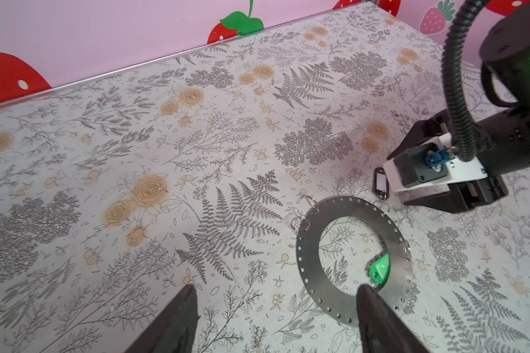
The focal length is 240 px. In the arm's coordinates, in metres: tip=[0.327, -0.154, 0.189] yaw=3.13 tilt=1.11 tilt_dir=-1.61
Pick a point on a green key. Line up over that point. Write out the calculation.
Green key: pixel (378, 269)
Spot straight below the gripper: (263, 331)
Offset right in the image ≈ 0.134 m
Offset up in the image ≈ 0.057 m
Image right, in the arm's axes = (cos(yaw), sin(yaw)) = (cos(3.13), sin(3.13)) = (-1.000, 0.012)
Image up, in the arm's axes = (-sin(yaw), cos(yaw)) = (-0.012, -1.000)
Move = offset right * image right + offset up * image up = 0.134 * (-1.000, 0.012) + 0.057 * (-0.012, -1.000) = (-0.135, -0.055) m
New position = tip + move = (0.327, -0.154) + (-0.135, -0.055) = (0.192, -0.209) m
Distance to move = sqrt((-0.135)^2 + (-0.055)^2) = 0.146 m
Lined up already (within 0.02 m)? 0.146 >= 0.02, so no
